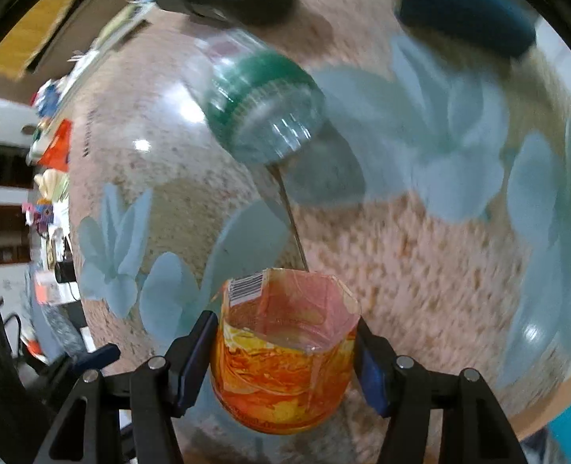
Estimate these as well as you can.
Input: Estimate how far from the lens the spot at [199, 287] is. Use cm. Roughly is fine.
Output: 18 cm.
Input: Determine whether the spot at [291, 406] is positioned at a distance of less than 3 cm from the camera. Write 1 for yes and 0 for no.
Output: 0
Input: Need depth of the spot at [345, 183] from the camera. Use cm. Roughly is fine.
Output: 15 cm.
Input: Need to know if the spot at [283, 288] is further from the camera than the spot at [400, 277]. Write 1 for yes and 0 for no.
Output: 0
Input: Estimate the distance between the camera and the spot at [463, 102]. Use cm. Roughly is fine.
Output: 12 cm.
Input: Estimate the camera's range to the spot at [467, 286]. Use cm. Roughly is fine.
Output: 12 cm.
